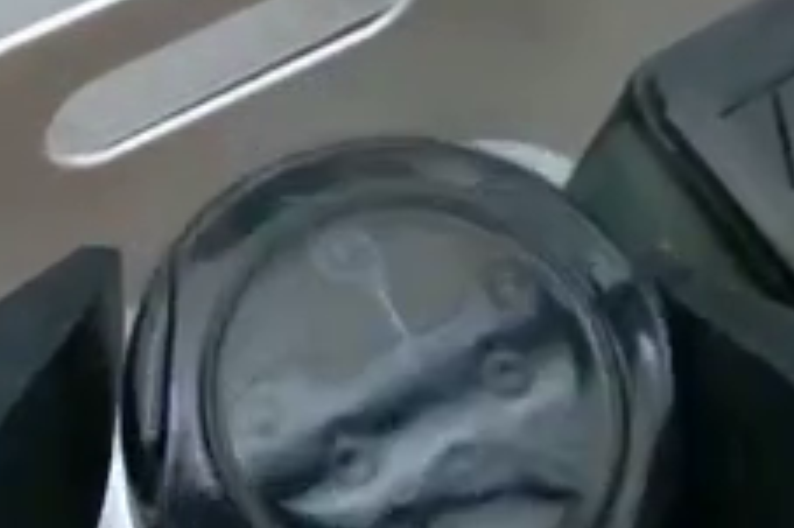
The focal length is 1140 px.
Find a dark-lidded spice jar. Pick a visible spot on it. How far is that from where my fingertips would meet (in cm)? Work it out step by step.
Where the fingertips would meet: pixel (365, 317), depth ≈ 11.0 cm
Dark-lidded spice jar: pixel (400, 396), depth ≈ 7.9 cm
Ahead = object depth − fingertip depth = 7.9 − 11.0 = -3.1 cm
Right of the fingertips ≈ 0.0 cm
Down from the fingertips ≈ 0.0 cm
Straight-line distance = √(ahead² + right² + down²) = √((-3.1)² + 0.0² + 0.0²) = 3.1 cm
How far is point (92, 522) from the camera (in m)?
0.093
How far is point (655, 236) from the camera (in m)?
0.127
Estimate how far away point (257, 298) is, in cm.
8.2
